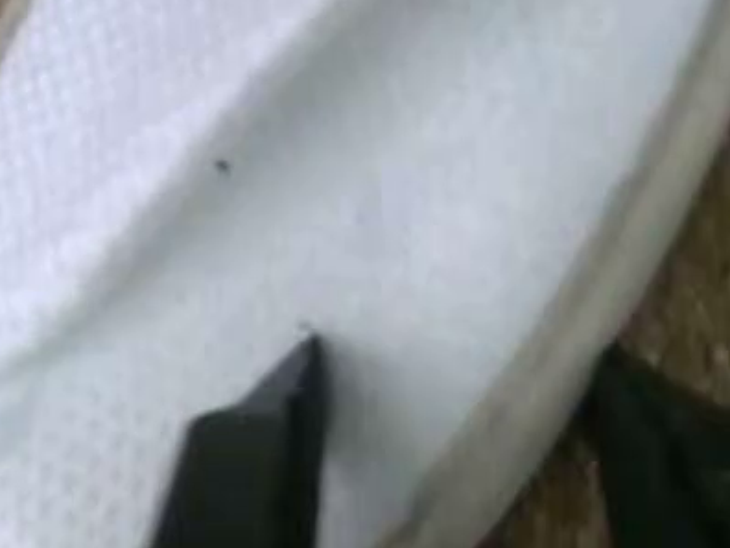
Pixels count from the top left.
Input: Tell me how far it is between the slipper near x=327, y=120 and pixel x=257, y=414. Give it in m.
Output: 0.044
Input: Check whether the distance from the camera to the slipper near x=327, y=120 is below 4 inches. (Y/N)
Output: N
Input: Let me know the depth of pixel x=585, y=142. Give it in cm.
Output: 12.3
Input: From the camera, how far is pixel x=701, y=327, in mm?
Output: 120
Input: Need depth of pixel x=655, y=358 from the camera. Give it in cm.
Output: 11.9
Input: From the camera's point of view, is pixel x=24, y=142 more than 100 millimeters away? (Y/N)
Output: Y
